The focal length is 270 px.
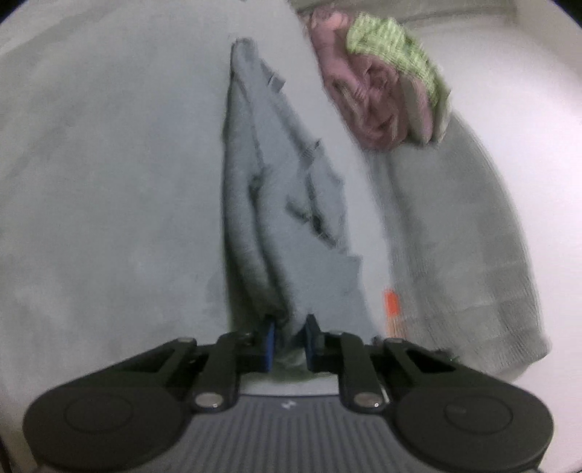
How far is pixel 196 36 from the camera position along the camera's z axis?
7.29 inches

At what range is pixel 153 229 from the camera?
122 mm

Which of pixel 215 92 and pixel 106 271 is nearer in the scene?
pixel 106 271

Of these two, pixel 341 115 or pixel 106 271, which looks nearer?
pixel 106 271

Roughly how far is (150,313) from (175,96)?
142mm

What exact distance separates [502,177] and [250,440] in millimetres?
1509

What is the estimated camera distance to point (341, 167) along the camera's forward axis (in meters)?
0.616

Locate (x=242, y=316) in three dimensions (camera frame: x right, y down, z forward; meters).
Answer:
(-0.029, 0.038, 0.169)

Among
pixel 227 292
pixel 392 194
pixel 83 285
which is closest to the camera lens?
pixel 83 285

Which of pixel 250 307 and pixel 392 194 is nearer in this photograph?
pixel 250 307

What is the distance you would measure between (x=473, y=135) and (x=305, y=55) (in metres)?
0.992

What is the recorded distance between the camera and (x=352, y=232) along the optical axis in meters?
0.539

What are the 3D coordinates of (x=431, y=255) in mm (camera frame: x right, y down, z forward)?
(544, -6, 926)

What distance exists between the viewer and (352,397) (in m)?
0.063

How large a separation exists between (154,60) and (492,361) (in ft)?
3.683

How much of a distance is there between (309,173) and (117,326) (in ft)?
0.995

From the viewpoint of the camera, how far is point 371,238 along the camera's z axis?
2.420ft

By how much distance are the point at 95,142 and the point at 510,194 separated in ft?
4.839

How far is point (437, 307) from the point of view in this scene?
84.8 cm

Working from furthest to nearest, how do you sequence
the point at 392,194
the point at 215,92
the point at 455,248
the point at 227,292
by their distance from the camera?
the point at 392,194, the point at 455,248, the point at 215,92, the point at 227,292

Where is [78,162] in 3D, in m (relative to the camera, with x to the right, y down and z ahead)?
(-0.090, -0.040, 0.086)

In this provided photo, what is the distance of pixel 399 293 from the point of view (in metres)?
0.909

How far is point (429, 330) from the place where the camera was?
832 millimetres
